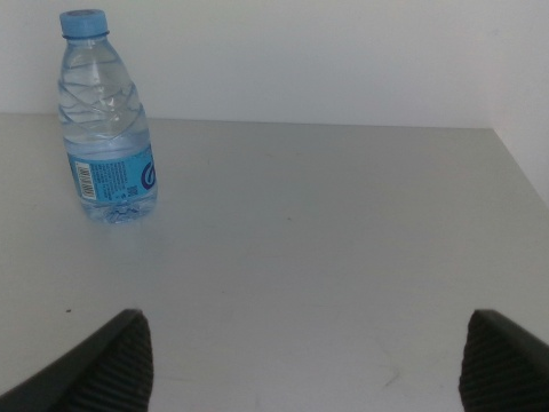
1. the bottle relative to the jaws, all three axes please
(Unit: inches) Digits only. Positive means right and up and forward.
(-5.6, 0.4, 11.3)
